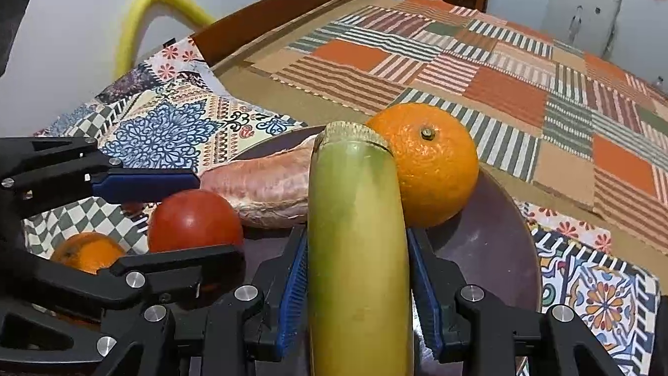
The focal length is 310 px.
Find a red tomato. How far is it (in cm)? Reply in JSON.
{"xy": [194, 218], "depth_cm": 11.8}
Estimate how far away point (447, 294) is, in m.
0.077
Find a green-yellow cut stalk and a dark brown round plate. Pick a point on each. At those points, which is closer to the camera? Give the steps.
Green-yellow cut stalk: pixel (360, 299), depth ≈ 8.8 cm
Dark brown round plate: pixel (487, 238), depth ≈ 15.2 cm
Comparison: 8.8 < 15.2
Closer to the camera: green-yellow cut stalk
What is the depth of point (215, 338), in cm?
5.8
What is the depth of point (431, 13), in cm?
94.7
